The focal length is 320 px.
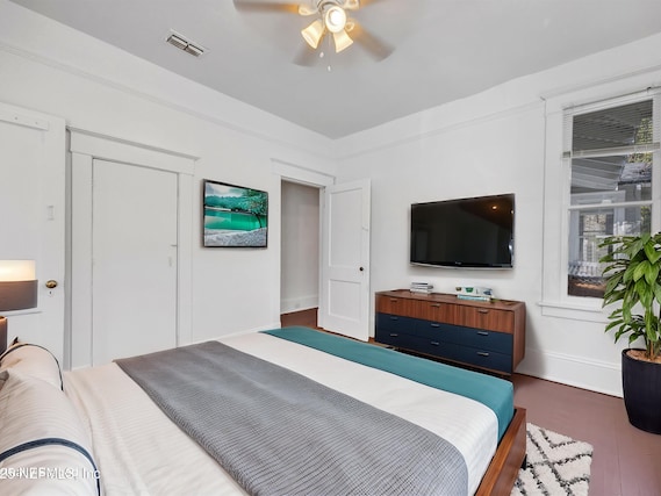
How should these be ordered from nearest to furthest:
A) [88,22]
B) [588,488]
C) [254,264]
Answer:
[588,488]
[88,22]
[254,264]

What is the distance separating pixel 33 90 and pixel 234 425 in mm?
2875

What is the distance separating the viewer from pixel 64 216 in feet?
8.19

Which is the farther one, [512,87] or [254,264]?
[254,264]

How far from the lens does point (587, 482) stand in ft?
5.03

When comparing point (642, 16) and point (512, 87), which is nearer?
point (642, 16)

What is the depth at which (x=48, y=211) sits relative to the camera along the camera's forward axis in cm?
242

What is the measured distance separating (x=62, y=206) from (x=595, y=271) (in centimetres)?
431

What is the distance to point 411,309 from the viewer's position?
10.5 feet

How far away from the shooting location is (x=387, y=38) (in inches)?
94.3

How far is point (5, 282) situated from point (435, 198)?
3.55 meters

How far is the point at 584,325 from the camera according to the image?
2.61m

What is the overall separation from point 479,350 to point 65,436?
9.07ft

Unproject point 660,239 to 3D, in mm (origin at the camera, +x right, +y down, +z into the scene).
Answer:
(2037, -50, 1863)

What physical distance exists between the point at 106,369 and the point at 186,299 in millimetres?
1636

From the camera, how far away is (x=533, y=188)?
2905mm

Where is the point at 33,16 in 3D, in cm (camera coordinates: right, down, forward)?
(-212, -166, 237)

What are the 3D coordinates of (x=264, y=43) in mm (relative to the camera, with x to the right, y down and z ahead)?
(-532, -1662, 2601)

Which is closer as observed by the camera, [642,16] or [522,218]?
[642,16]

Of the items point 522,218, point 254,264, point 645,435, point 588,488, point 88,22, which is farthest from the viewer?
point 254,264

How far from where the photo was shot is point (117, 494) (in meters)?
0.81

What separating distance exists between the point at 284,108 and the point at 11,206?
8.50ft

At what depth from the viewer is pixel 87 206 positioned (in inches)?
105
